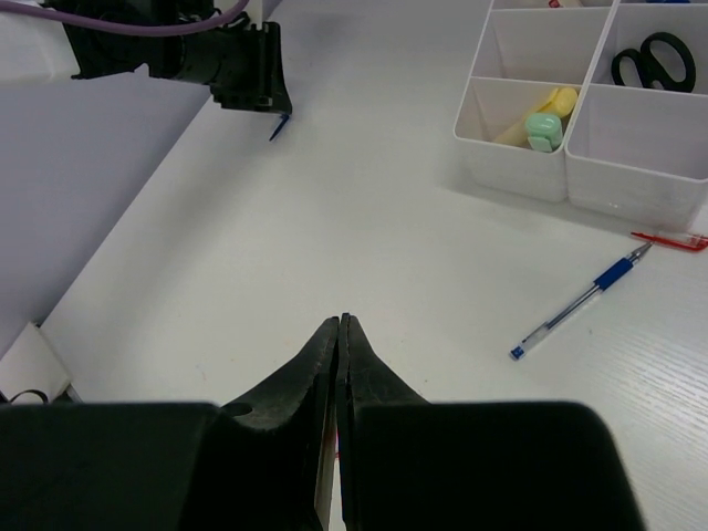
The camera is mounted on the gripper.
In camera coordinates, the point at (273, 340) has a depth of 458 mm.
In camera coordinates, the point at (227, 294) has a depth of 518 mm.
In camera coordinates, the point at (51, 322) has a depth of 662 mm.
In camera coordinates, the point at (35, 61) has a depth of 332 mm.
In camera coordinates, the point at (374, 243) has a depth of 453 mm.
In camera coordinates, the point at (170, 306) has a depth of 554 mm.
